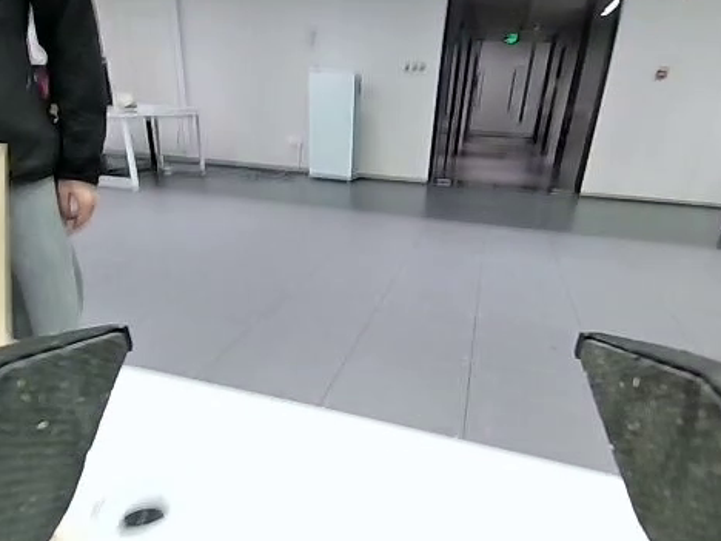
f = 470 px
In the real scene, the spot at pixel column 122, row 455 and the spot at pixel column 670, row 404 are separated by 36.9 centimeters, point to point.
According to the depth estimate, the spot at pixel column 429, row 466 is 34.9 centimeters from the camera.
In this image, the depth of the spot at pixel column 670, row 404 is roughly 6.9 centimeters.
